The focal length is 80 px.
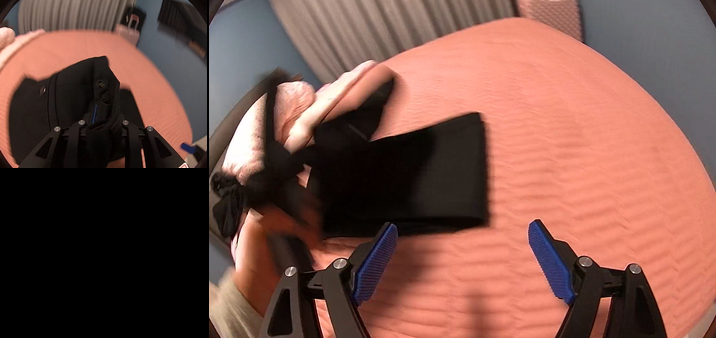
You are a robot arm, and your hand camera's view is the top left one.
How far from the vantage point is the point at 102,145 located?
5.6 centimetres

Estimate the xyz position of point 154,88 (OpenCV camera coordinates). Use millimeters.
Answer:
(237, 21, 333)

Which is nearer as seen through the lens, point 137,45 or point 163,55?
point 163,55

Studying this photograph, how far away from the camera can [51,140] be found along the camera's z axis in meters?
0.049

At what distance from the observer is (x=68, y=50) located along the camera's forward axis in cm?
40.9

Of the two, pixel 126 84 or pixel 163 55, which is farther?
pixel 163 55

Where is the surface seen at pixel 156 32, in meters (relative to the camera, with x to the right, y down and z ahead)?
(0.828, -0.824, 0.887)

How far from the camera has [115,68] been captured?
1.188 ft

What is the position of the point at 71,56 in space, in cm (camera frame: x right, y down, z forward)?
(-15.4, -13.4, 36.5)

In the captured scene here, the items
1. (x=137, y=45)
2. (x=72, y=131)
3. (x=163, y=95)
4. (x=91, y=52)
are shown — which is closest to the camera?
(x=72, y=131)

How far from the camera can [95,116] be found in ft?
0.277

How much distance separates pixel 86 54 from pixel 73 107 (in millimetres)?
333

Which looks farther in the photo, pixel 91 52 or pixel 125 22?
pixel 125 22

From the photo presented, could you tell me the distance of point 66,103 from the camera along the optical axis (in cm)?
15.4

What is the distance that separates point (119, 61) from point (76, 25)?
1.459 meters

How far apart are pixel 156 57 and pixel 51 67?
4.222 feet

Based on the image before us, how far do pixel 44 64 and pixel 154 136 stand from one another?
1.337 ft

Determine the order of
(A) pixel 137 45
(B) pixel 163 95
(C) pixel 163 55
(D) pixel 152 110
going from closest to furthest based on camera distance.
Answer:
(D) pixel 152 110 < (B) pixel 163 95 < (C) pixel 163 55 < (A) pixel 137 45

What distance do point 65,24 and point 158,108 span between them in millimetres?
1834

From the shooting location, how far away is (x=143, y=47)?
1241mm

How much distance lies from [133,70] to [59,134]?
411 millimetres

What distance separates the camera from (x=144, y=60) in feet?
1.916

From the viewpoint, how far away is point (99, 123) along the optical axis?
7.4 centimetres
